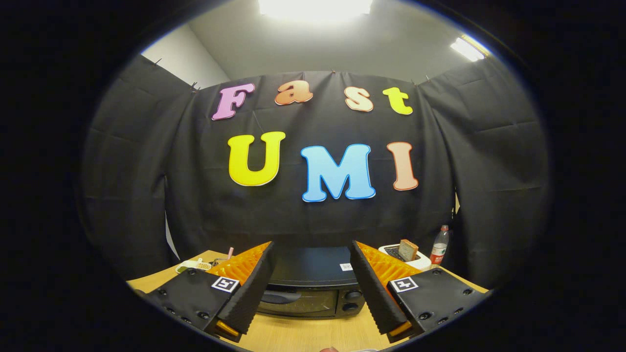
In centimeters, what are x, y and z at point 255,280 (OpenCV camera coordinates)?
(-4.0, 7.3, 8.0)

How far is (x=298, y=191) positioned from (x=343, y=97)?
70.9 centimetres

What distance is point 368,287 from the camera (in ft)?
0.27

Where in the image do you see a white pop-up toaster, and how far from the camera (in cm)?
[422,262], 30.4 cm

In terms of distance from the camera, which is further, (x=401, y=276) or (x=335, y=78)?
(x=335, y=78)

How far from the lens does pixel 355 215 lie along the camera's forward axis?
0.73 m

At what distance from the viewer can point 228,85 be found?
0.87 meters

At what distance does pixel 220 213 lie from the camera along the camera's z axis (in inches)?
27.51

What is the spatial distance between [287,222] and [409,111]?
42.73 inches

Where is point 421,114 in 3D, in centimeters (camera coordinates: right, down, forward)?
(71.2, -53.2, 83.1)

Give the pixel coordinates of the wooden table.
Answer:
[303,335]

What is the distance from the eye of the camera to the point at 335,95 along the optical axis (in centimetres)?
85.6

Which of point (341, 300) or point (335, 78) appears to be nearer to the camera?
point (341, 300)

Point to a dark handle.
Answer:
(281,296)

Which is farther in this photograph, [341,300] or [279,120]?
[279,120]

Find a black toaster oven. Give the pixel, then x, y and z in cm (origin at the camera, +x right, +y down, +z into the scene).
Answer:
(313, 286), at (-0.7, 23.1, 24.9)

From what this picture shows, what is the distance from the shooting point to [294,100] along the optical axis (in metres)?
0.85

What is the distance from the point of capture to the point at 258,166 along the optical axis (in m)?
0.76

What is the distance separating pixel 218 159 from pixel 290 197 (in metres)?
0.47

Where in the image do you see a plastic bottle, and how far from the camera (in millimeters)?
(439, 251), 406 millimeters

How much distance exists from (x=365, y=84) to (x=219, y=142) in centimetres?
104.5

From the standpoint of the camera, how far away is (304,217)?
2.356 ft
